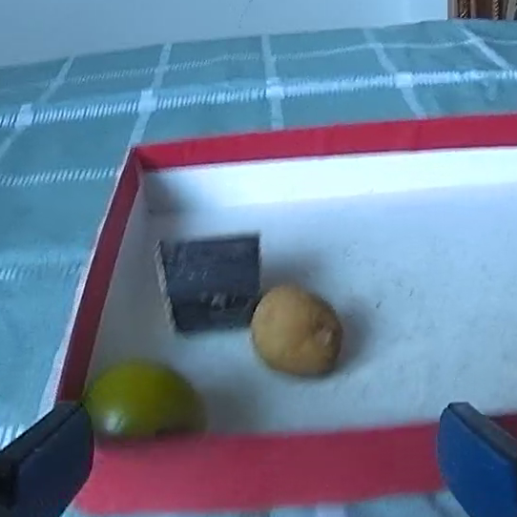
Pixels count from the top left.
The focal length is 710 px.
On which side should I place a label so it stays clear of the green lime, right or left? right
Between the green lime and the brown fruit seen at (298, 331), which has the smaller pixel column number, counting from the image's left edge: the brown fruit seen at (298, 331) or the green lime? the green lime
